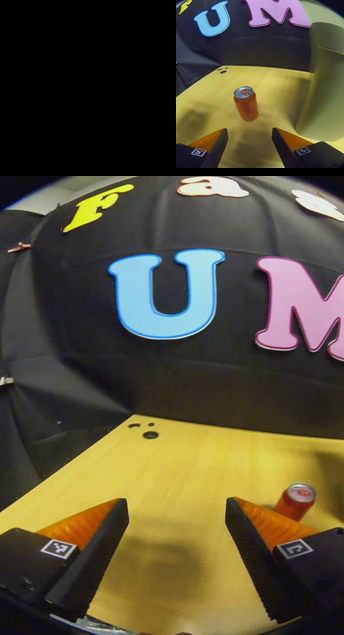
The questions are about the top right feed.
how wide would u say the pop can at x=246, y=103 is
Tell me briefly. -> Roughly 5.7 centimetres.
Which is nearer to us in this shot, the wooden table at x=203, y=101 or the pop can at x=246, y=103? Answer in a sentence. -> The pop can is closer to the camera.
